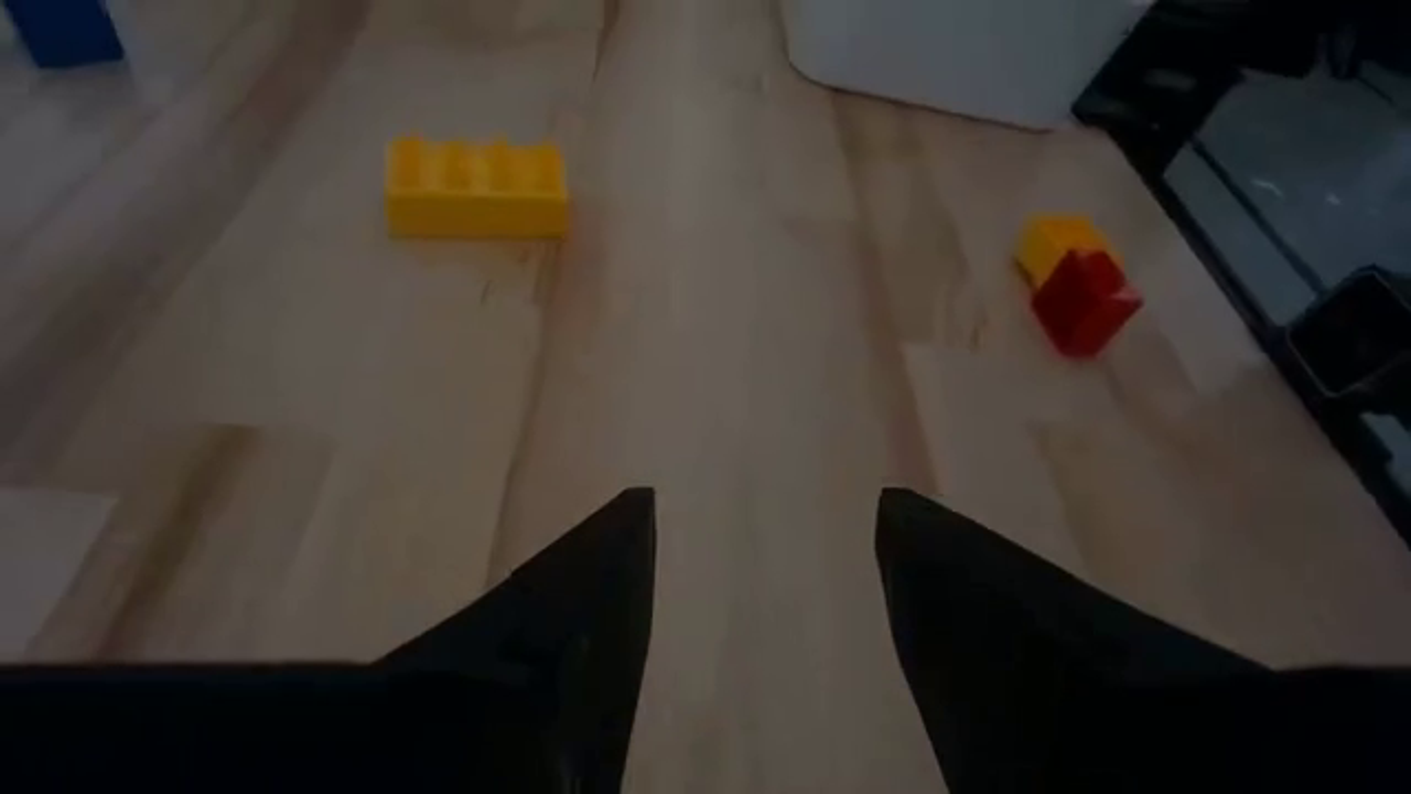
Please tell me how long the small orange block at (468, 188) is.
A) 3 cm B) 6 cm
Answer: B
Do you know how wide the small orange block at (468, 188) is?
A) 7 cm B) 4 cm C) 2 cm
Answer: B
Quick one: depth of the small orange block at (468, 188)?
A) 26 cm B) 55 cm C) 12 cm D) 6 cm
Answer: A
